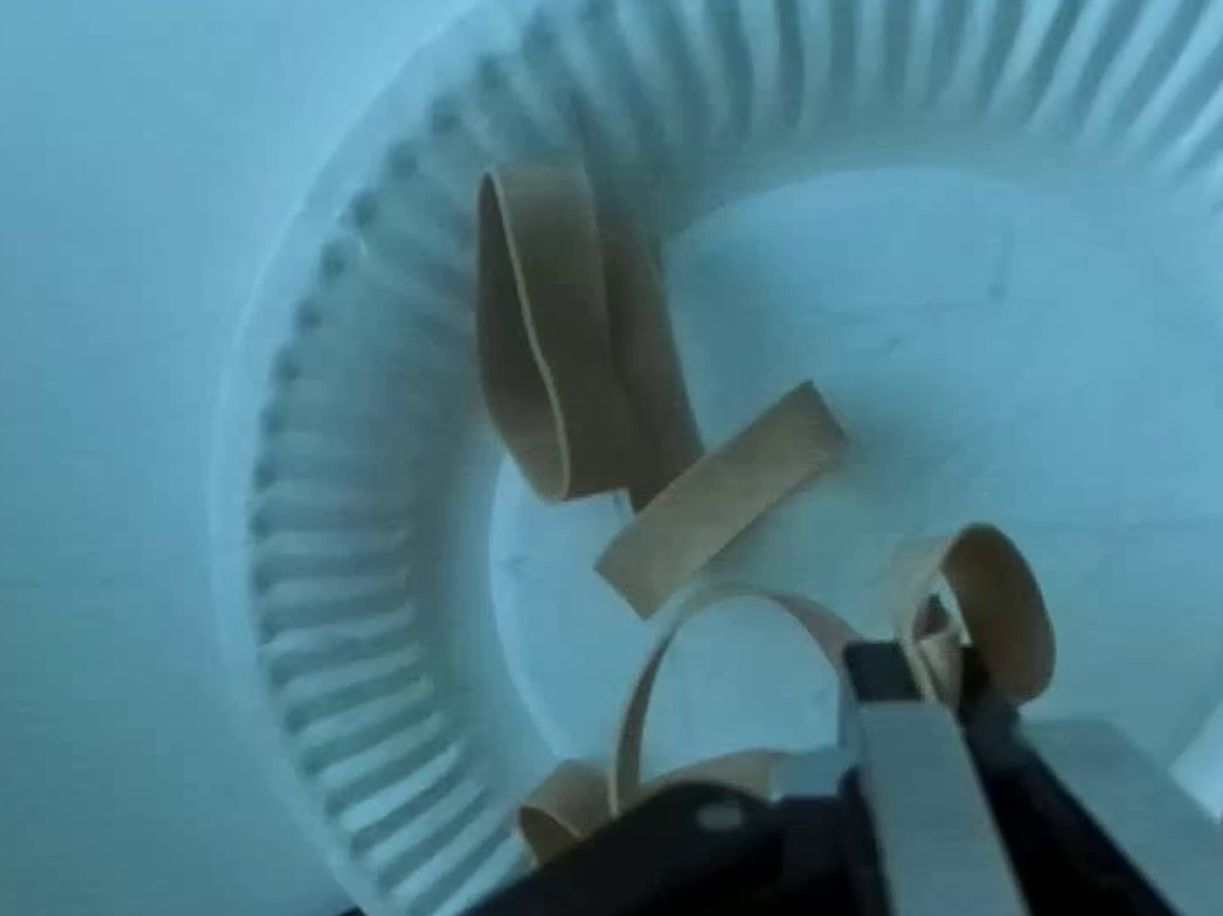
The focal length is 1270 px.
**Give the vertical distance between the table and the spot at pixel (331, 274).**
about 1.7 centimetres

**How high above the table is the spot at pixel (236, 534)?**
about 1.7 centimetres

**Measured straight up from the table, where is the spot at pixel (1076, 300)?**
about 0.0 centimetres

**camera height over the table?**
about 21.4 centimetres

